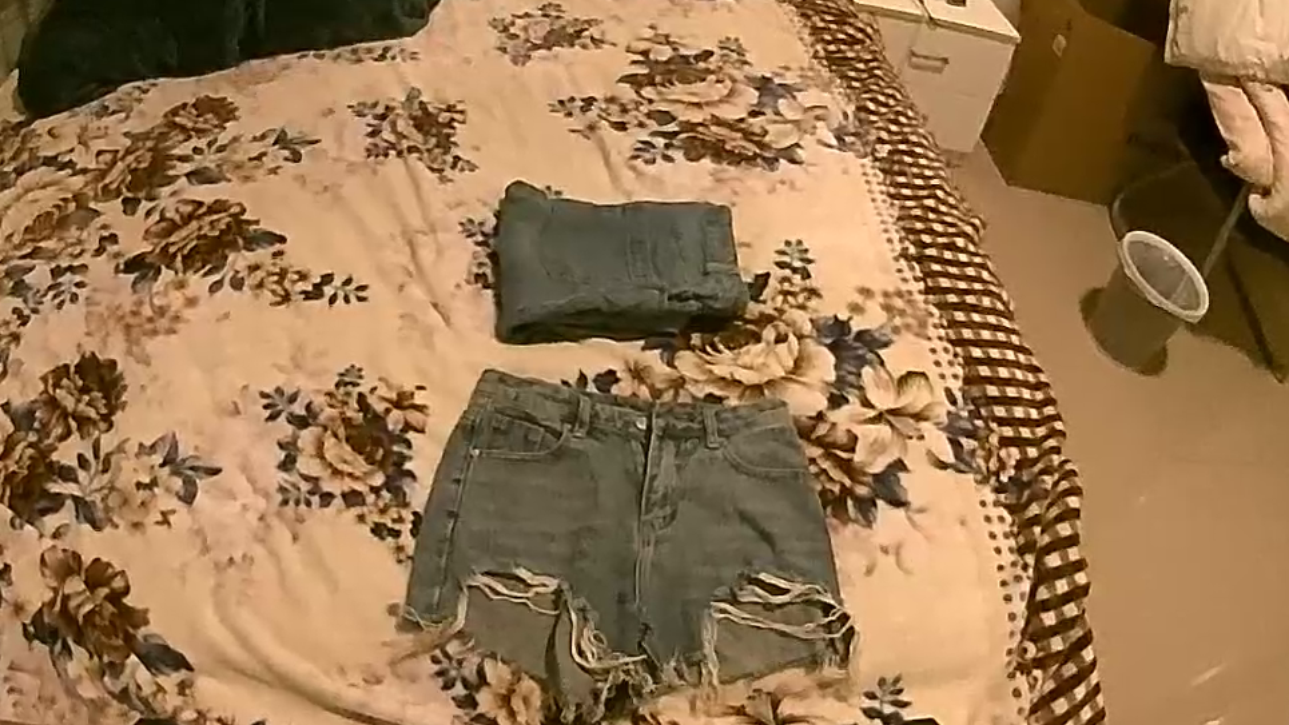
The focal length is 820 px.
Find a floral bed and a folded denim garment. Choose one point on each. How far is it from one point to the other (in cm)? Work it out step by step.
Floral bed: pixel (99, 407), depth ≈ 87.6 cm
Folded denim garment: pixel (613, 262), depth ≈ 89.7 cm
Offset in the image plane ≈ 62.9 cm
Depth offset = 89.7 - 87.6 = 2.1 cm
Distance = sqrt(offset in the image plane^2 + depth offset^2) = sqrt(62.9^2 + 2.1^2) = 62.9 cm
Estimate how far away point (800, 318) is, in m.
0.94
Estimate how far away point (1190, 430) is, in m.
1.49
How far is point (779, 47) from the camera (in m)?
1.29
